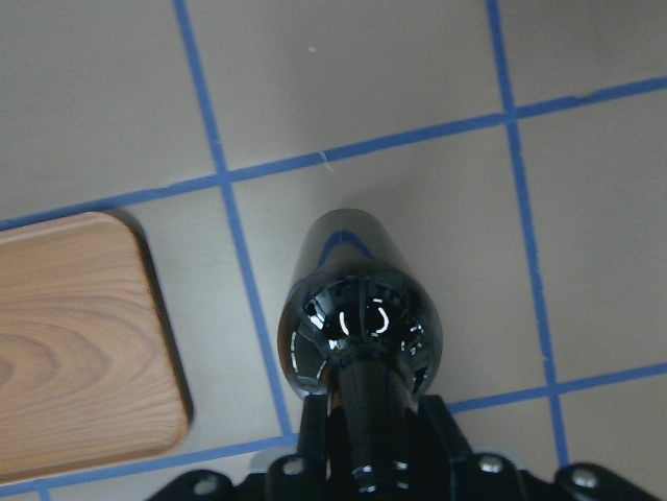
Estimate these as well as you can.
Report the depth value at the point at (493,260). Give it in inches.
16.2 inches
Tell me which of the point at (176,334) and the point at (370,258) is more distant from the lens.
The point at (176,334)
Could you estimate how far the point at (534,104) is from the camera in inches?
15.4 inches
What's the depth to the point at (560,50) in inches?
15.2 inches
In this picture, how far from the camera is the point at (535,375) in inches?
16.8 inches
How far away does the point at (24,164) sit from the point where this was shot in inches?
16.0 inches
